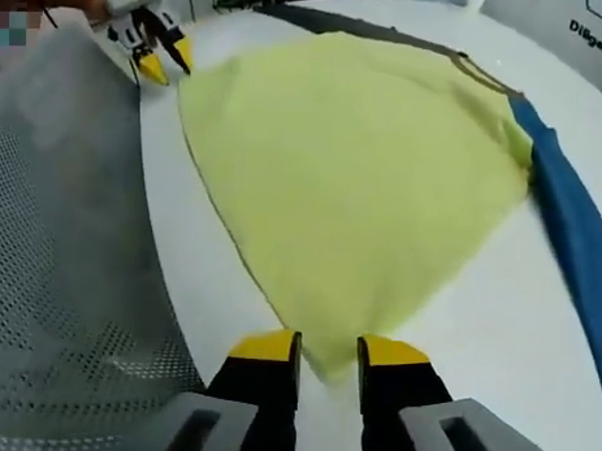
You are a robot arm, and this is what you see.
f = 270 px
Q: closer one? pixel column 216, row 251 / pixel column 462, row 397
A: Pixel column 462, row 397.
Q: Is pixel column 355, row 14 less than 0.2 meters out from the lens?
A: Nope.
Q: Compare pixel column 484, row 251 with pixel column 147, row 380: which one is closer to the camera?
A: Pixel column 147, row 380.
